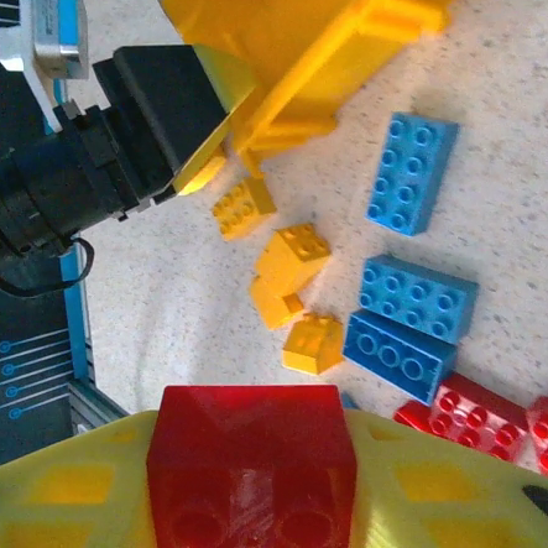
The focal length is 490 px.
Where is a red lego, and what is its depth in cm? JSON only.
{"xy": [252, 464], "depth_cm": 7.3}
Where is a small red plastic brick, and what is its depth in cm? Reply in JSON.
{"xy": [412, 415], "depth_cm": 29.1}
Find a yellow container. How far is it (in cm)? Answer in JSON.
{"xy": [313, 21], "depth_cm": 31.1}
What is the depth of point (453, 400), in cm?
26.8
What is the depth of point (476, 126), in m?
0.253
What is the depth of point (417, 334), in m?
0.285
